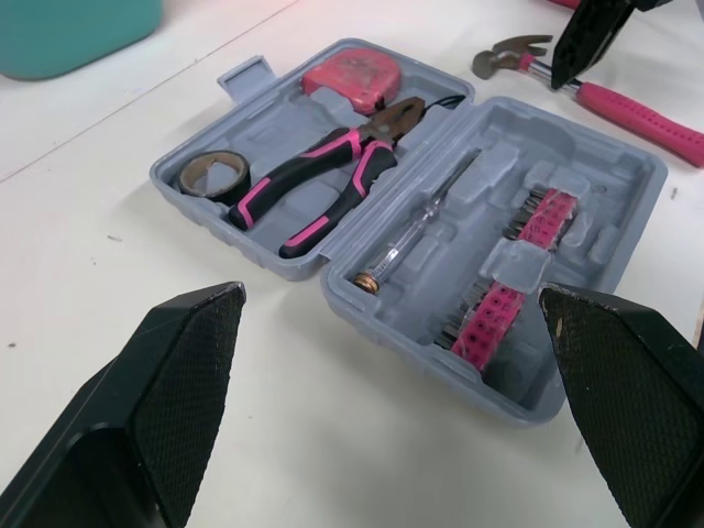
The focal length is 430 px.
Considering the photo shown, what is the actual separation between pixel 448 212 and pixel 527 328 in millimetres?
77

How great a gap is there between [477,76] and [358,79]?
0.107 meters

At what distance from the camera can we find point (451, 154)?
0.873ft

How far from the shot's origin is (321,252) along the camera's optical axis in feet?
0.729

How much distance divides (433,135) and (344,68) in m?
0.091

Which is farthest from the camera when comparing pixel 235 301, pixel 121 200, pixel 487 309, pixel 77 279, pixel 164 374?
pixel 121 200

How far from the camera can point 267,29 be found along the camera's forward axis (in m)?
0.392

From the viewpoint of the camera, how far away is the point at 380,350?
0.690 feet

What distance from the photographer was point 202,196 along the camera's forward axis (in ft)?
0.820

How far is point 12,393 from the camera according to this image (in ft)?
0.652

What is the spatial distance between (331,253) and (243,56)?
0.237m

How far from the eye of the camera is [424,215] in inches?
9.60

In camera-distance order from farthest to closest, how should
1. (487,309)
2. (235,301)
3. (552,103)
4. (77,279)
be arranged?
(552,103) → (77,279) → (487,309) → (235,301)

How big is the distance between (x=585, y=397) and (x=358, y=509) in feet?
0.401

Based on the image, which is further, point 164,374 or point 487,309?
point 487,309

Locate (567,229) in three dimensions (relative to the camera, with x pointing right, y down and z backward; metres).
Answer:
(0.117, -0.019, -0.238)

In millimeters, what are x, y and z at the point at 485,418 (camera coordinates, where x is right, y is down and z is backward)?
(58, 69, -192)

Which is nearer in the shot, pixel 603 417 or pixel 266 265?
pixel 603 417

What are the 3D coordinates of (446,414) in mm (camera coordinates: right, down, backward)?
(41, 67, -193)

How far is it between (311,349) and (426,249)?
0.080 m

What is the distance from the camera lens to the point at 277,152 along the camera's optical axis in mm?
279

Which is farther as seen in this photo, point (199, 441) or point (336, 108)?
point (336, 108)

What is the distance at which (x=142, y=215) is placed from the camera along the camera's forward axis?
0.851 ft
